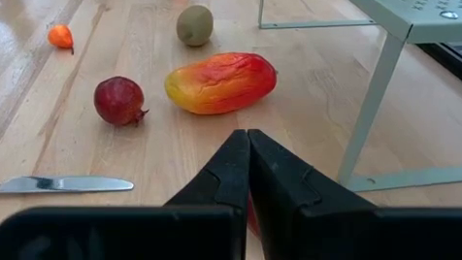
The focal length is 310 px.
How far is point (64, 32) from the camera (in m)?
0.444
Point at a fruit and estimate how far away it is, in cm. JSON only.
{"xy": [214, 86], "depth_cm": 31.7}
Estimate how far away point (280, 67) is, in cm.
42.2
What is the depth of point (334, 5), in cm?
60.5
